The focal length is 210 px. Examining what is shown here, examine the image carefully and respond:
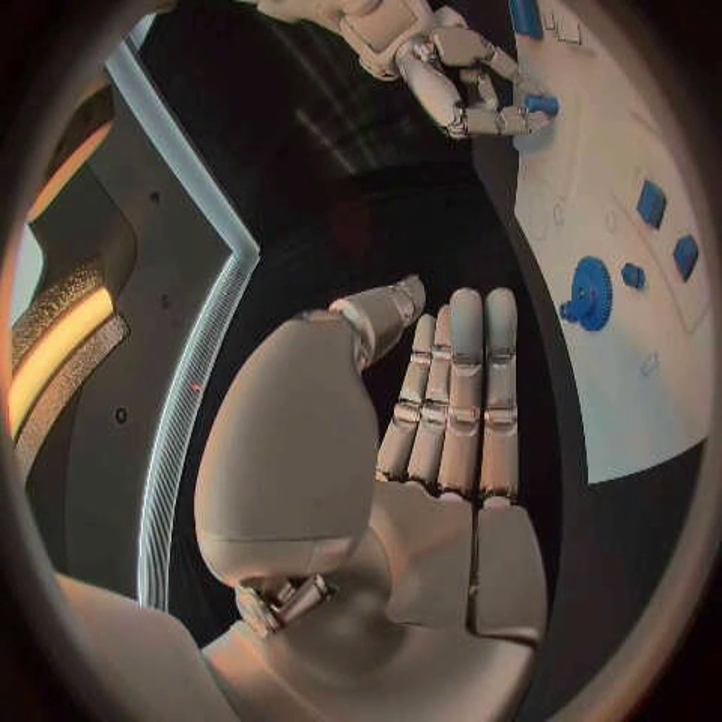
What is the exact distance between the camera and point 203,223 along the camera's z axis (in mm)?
1375

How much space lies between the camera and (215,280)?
1.525m

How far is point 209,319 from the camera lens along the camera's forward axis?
4.664ft

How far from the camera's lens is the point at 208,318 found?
1.412 m

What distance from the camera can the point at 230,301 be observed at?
5.267 feet

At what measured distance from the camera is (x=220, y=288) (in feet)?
5.000

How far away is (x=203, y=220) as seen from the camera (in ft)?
4.500

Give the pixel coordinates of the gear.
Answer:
[590, 291]

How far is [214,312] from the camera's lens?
1.462 metres

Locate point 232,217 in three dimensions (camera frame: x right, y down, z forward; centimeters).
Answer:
(-134.6, -117.6, 164.3)
